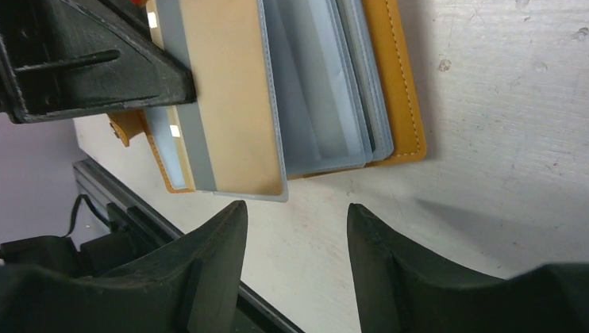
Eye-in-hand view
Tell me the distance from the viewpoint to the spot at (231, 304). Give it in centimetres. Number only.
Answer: 11.7
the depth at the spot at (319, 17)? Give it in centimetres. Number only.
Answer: 13.3
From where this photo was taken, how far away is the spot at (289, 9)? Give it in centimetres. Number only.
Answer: 13.5
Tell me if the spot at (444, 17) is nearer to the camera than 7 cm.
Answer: no
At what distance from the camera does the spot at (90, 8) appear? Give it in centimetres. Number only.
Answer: 14.6
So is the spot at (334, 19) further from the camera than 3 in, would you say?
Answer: yes
